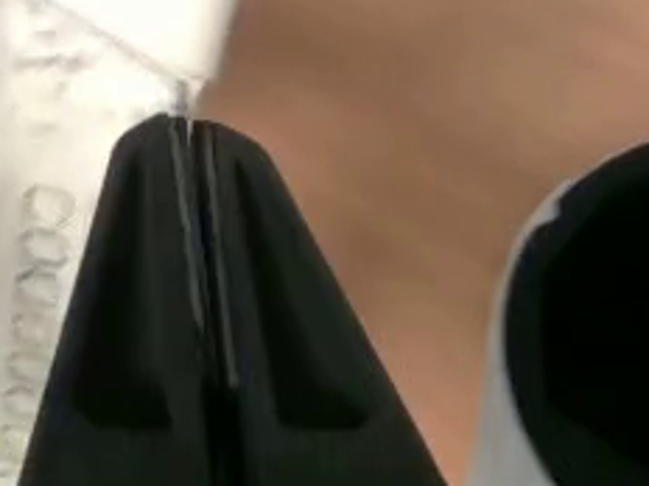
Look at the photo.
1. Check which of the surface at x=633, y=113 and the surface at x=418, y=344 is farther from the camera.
The surface at x=633, y=113
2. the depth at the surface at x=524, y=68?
57.0 centimeters
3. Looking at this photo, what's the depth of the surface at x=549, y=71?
56.6 centimeters
